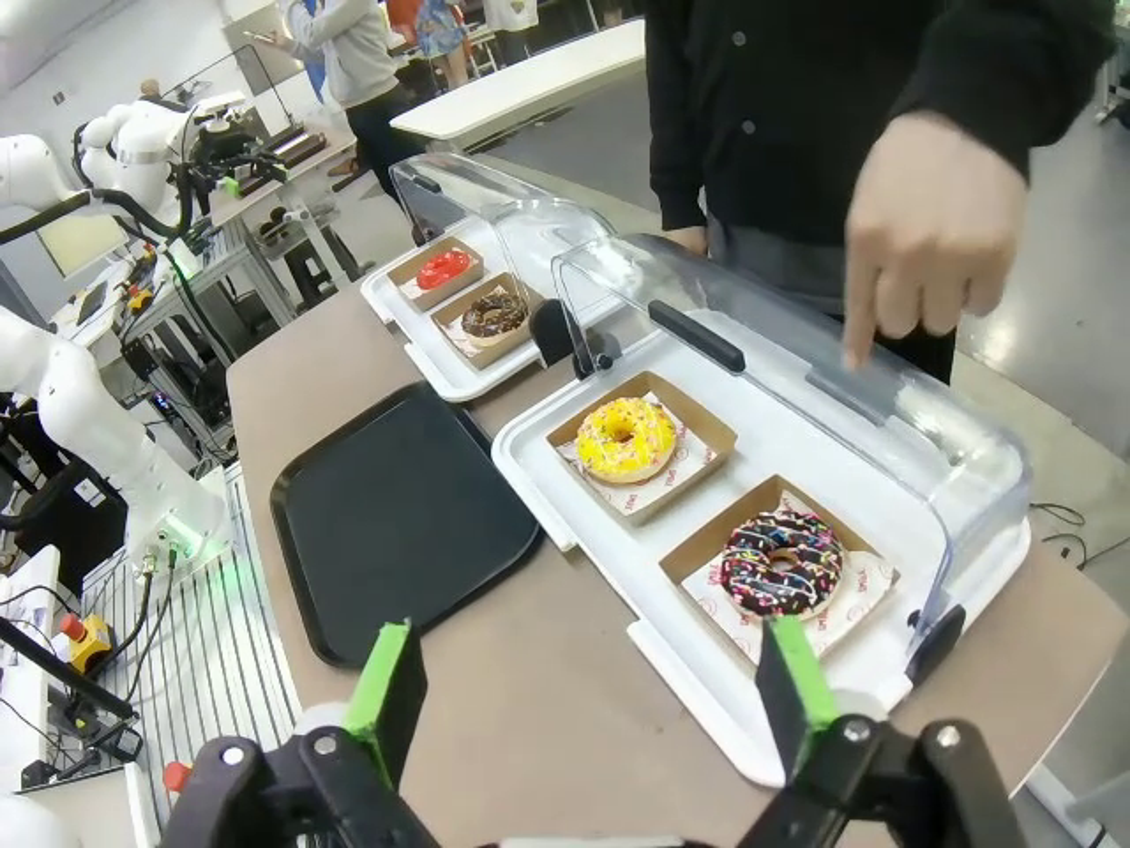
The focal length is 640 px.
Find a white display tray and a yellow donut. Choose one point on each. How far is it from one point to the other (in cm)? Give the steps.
White display tray: at (779, 442), depth ≈ 57.0 cm
Yellow donut: at (625, 440), depth ≈ 60.4 cm
Offset across the image ≈ 14.1 cm
Depth offset = 60.4 - 57.0 = 3.4 cm
Total distance = √(offset across the image² + depth offset²) = √(14.1² + 3.4²) = 14.5 cm
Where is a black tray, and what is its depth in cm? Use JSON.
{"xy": [398, 516], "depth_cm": 65.9}
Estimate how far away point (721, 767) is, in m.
0.397
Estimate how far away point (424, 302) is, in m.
0.924
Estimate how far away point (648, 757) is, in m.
0.419
